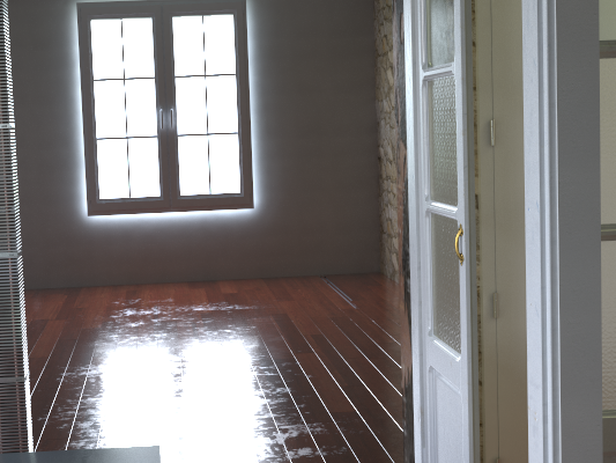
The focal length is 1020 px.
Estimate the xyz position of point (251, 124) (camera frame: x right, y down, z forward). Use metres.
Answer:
(-0.54, -1.02, 9.76)

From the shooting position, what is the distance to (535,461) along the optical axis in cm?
252

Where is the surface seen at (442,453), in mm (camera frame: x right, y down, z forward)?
(436, 728, 3442)

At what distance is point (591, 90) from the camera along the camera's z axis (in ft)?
7.78

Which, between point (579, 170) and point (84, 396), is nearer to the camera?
point (579, 170)

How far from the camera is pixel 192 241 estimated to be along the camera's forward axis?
9.78 metres

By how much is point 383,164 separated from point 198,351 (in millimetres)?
3649

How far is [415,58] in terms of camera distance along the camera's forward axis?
349 cm

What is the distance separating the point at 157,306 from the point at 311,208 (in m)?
2.11

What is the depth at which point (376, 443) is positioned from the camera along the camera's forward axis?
15.4 ft

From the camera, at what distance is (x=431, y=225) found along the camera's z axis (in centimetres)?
344

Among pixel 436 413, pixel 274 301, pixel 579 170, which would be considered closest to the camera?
pixel 579 170

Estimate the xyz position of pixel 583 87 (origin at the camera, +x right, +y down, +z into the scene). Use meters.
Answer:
(0.61, -0.32, 2.37)

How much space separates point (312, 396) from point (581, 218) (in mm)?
3324

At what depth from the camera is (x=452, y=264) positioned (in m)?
3.23

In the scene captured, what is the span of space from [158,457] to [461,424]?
1.10m

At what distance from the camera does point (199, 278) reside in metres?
9.82

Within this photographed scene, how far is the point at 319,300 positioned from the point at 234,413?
11.1 feet

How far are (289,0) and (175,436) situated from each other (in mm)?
5811

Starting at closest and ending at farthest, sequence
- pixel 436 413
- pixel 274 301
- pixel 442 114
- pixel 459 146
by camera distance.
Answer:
pixel 459 146, pixel 442 114, pixel 436 413, pixel 274 301

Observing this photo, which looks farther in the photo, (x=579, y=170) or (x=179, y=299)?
(x=179, y=299)

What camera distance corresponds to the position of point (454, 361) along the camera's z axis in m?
3.20

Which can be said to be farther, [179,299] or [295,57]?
[295,57]
